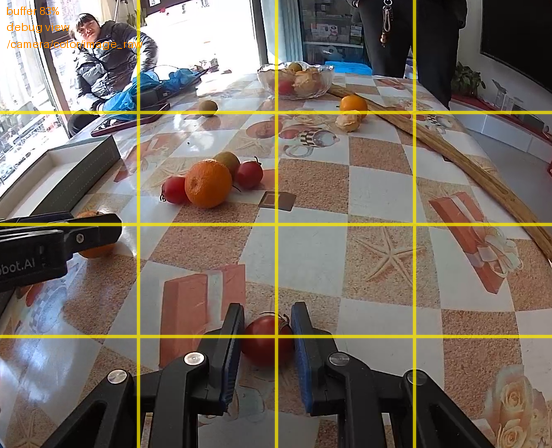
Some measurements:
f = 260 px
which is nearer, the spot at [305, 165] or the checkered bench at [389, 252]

Pretty sure it's the checkered bench at [389, 252].

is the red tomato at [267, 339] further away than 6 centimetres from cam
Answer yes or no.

Yes.

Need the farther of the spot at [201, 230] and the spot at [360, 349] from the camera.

Probably the spot at [201, 230].

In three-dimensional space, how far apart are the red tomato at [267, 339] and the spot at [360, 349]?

Looks like 5 centimetres.

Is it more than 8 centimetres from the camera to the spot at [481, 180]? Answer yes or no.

Yes.

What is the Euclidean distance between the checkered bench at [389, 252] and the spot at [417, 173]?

My estimate is 11 centimetres.

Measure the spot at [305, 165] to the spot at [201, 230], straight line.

Around 11 centimetres, point to point.

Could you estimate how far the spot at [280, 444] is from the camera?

About 8 centimetres.

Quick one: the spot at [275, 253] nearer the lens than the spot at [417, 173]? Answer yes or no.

Yes.

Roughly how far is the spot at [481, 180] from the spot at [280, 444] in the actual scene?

26 centimetres

